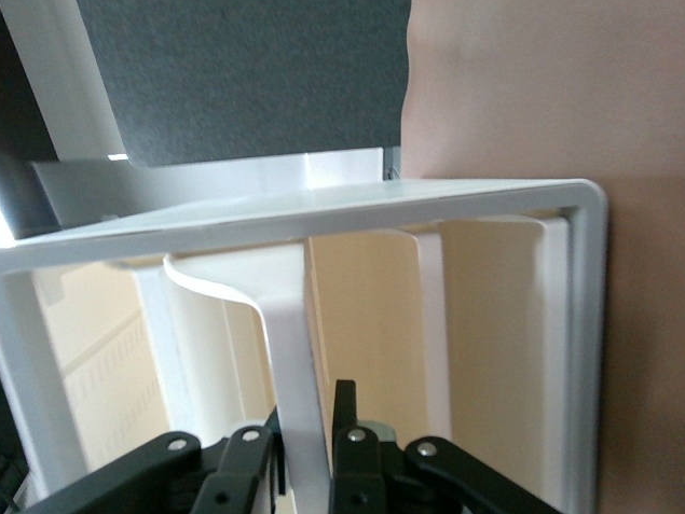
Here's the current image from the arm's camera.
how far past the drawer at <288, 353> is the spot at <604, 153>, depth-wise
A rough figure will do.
8 cm
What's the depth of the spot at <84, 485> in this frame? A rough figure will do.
9 cm
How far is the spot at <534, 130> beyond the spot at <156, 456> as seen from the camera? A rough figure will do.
16 cm
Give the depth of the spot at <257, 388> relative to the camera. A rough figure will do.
28 cm
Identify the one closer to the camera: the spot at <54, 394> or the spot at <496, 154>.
the spot at <54, 394>
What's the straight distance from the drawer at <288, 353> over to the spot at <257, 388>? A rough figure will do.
17 cm
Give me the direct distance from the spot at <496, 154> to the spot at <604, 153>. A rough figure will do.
12 cm
